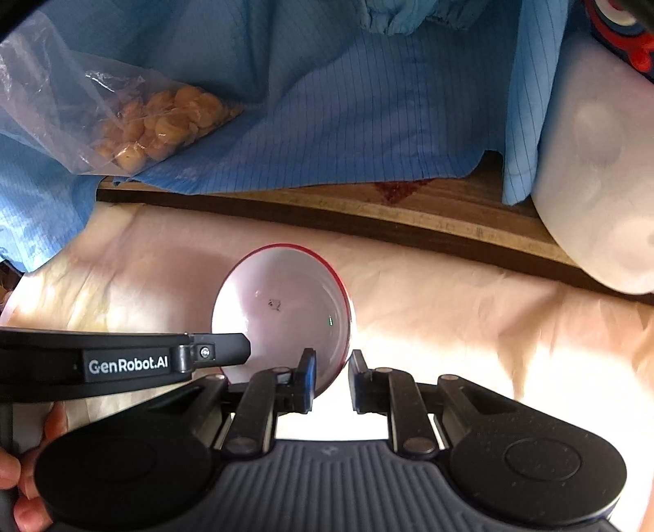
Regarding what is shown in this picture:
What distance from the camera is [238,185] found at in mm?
172

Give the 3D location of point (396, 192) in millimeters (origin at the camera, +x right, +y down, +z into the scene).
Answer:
(33, -46, 146)

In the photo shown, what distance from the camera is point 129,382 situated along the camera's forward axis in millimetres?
96

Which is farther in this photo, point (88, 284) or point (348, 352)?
point (88, 284)

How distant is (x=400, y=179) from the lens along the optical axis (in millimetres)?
148

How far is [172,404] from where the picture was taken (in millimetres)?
70

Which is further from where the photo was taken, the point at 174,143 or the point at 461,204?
the point at 174,143

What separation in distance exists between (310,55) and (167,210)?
0.205m

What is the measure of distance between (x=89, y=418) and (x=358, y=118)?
0.314m

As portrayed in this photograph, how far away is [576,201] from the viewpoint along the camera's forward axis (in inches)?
3.84

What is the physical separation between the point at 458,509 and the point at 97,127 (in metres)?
0.302

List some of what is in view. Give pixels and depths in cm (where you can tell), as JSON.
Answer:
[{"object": "blue garment", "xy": [348, 102], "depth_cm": 16.1}, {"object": "white lidded container", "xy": [592, 184]}]

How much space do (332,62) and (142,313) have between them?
0.790 ft

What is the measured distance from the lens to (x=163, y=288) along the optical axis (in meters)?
0.229

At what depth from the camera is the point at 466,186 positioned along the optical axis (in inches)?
5.41

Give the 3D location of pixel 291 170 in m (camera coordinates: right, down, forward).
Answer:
(-0.023, -0.065, 0.166)

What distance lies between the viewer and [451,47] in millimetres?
121
